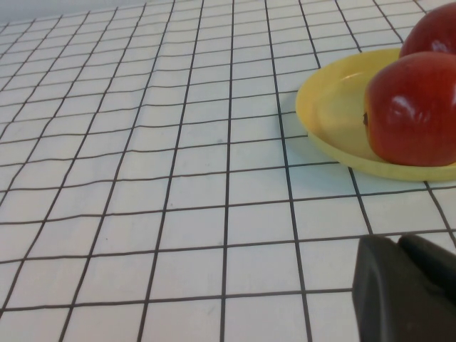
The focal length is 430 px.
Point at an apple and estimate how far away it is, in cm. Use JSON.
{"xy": [413, 107], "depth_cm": 27.0}
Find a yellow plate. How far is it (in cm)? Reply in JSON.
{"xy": [331, 115], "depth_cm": 38.7}
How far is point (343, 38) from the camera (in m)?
0.512
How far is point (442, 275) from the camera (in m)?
0.088
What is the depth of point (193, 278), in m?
0.274
